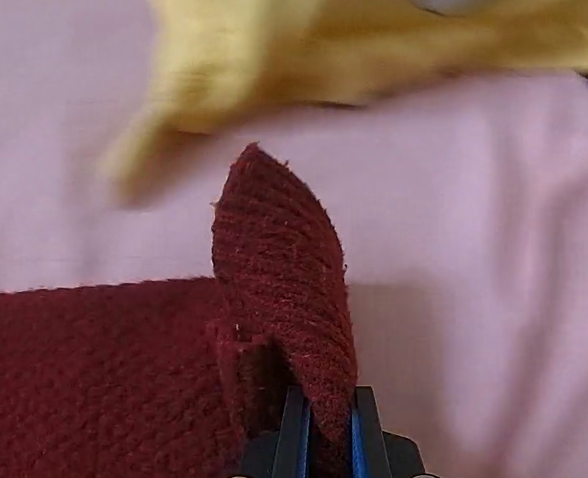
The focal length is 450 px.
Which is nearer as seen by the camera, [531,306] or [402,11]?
[531,306]

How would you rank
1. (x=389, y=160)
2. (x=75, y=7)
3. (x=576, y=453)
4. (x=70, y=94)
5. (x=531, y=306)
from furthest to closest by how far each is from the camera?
(x=75, y=7), (x=70, y=94), (x=389, y=160), (x=531, y=306), (x=576, y=453)

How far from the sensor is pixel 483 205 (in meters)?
0.19

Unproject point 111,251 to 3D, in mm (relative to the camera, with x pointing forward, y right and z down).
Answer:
(183, -79, 4)

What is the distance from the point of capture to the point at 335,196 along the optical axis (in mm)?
195

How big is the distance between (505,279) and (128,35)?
11.88 inches

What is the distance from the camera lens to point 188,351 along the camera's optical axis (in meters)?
0.14

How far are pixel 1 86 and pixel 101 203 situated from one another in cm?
17.1

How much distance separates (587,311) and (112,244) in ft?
0.67

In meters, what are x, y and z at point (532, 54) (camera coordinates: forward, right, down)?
(0.250, 0.155, -0.128)

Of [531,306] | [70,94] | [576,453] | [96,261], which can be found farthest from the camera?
[70,94]

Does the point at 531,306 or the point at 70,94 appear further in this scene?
the point at 70,94

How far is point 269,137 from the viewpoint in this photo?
8.65 inches

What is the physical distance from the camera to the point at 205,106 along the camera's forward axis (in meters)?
0.21

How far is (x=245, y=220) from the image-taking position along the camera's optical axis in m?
0.12

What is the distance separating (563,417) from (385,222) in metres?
0.11

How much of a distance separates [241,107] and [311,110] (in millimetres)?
38

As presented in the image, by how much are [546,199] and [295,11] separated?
0.492ft

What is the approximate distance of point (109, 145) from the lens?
0.22 m

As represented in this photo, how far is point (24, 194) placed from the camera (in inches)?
7.93

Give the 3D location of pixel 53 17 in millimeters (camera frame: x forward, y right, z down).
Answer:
(330, -222, -208)

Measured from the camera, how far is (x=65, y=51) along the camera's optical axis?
288 mm

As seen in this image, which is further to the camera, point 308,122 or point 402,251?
point 308,122
